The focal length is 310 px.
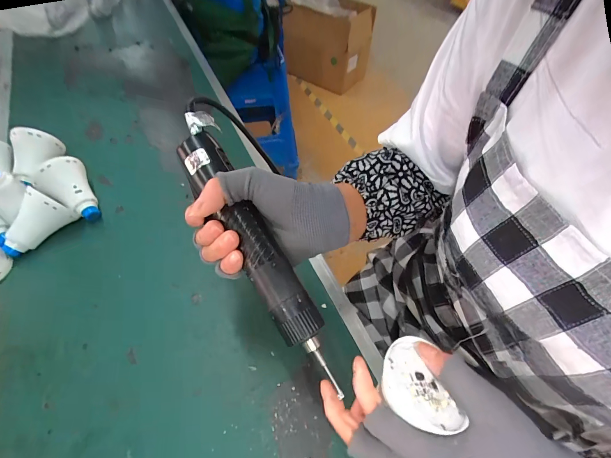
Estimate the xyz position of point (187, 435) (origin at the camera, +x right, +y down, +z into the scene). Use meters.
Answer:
(-0.115, 0.201, 0.306)

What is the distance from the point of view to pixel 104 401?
1.042 feet

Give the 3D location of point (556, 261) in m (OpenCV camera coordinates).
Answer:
(0.162, 0.021, 0.203)

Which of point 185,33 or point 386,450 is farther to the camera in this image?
point 185,33

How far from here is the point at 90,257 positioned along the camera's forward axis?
16.00 inches

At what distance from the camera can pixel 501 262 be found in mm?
233

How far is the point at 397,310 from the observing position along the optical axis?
47.8cm

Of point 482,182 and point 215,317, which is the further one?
point 215,317

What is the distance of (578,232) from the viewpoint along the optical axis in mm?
188

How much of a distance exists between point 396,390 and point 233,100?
4.099 ft

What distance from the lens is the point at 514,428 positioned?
200 millimetres

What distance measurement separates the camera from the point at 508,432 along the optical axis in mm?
198

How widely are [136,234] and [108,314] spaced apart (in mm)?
114

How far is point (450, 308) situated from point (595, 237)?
235 millimetres

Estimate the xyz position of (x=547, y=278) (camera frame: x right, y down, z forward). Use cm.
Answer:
(16.0, 3.3, 20.9)

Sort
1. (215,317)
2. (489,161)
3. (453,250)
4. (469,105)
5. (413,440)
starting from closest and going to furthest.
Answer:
(413,440)
(489,161)
(469,105)
(453,250)
(215,317)

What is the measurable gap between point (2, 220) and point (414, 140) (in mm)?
521

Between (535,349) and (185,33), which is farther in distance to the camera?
(185,33)

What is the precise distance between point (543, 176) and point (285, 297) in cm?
18.9

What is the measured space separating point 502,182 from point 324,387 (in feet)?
0.66

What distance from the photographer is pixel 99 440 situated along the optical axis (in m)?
0.30

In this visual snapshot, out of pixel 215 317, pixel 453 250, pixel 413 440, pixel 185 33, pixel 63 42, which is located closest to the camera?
pixel 413 440

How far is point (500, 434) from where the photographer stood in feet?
0.65
